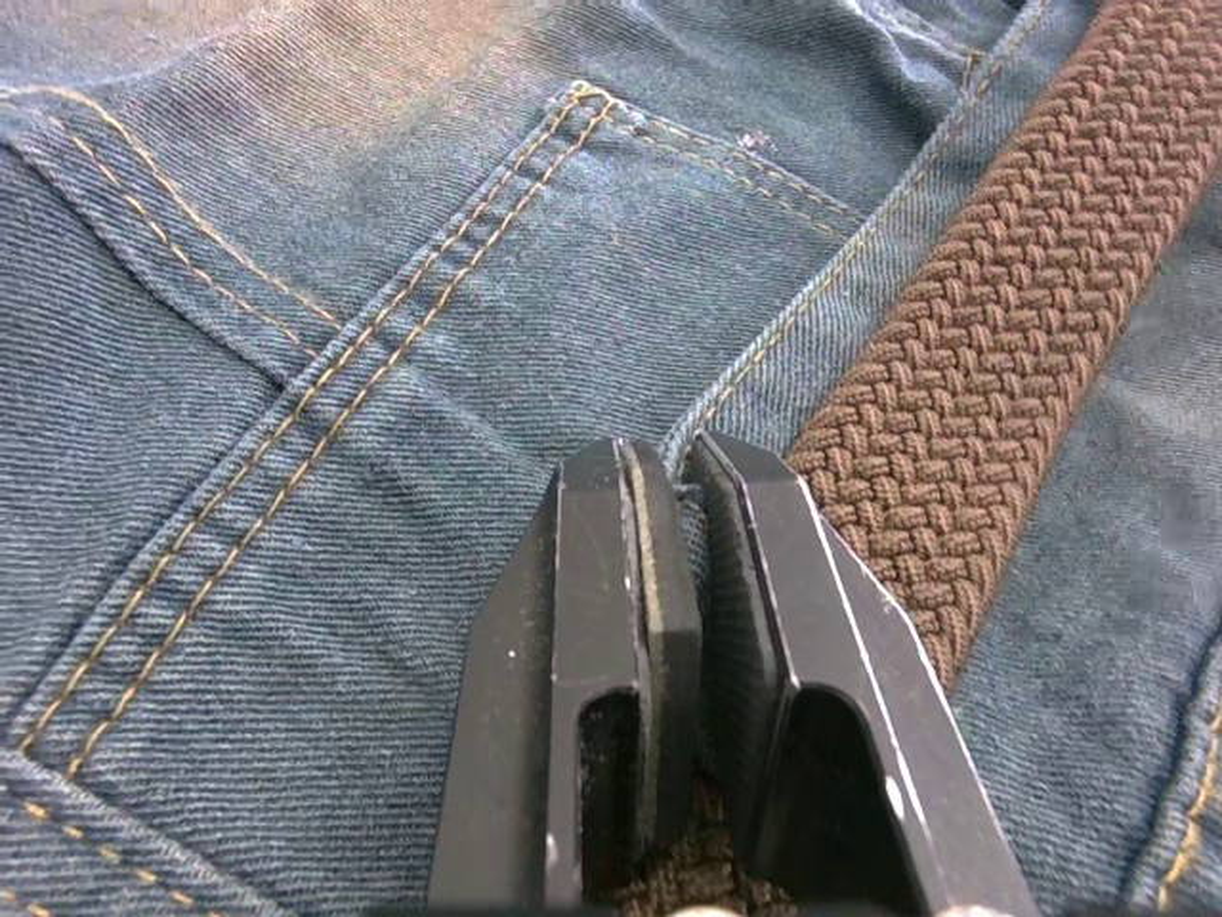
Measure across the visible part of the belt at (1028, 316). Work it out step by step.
Physical size ≈ 2.9 cm
Opposite edges: (925, 264), (1107, 357)
Size in pixels = √((1107 - 925)² + (357 - 264)²) = 204 px
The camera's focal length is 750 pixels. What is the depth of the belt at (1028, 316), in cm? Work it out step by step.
Distance = focal length × physical size / size in pixels = 750 × 2.9 / 204 = 10.7 cm
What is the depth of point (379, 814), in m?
0.08
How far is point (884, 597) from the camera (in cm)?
6.4
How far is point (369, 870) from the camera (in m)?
0.08
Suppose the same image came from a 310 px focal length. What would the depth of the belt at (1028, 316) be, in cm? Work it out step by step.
Distance = focal length × physical size / size in pixels = 310 × 2.9 / 204 = 4.4 cm
